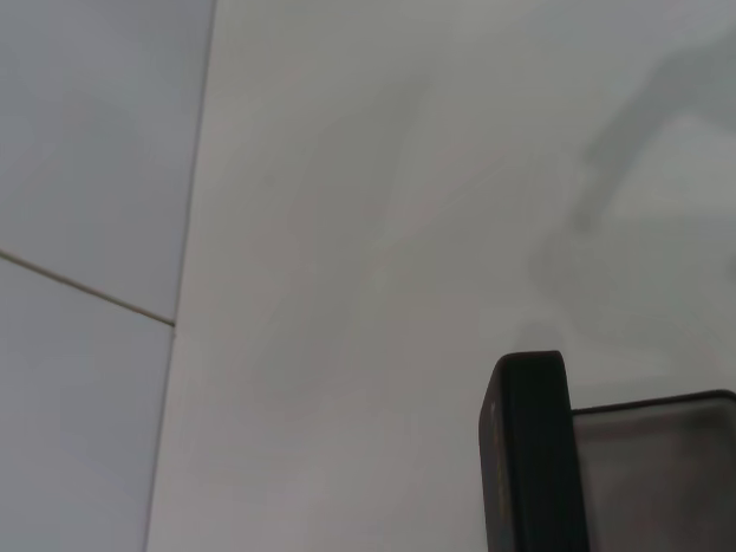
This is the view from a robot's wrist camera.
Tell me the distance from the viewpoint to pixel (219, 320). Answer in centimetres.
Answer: 43.5 cm.
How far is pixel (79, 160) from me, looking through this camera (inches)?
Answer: 16.7 in.
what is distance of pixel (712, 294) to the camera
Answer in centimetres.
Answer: 26.4 cm.
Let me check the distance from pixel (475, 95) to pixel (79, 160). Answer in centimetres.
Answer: 23.1 cm.
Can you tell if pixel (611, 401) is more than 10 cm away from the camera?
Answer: Yes.
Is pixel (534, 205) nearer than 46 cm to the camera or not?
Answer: Yes.
